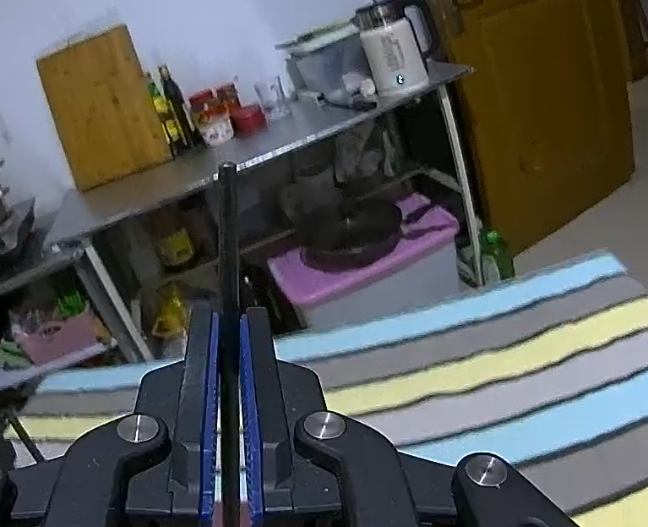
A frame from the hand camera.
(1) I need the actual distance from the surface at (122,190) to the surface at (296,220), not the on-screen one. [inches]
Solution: 20.9 inches
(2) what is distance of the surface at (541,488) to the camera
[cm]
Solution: 32.7 centimetres
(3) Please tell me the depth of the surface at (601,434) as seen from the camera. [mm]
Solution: 342 millimetres
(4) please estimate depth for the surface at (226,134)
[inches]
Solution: 56.7 inches
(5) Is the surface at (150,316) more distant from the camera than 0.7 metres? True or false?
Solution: true
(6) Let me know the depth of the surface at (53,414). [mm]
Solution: 569 millimetres
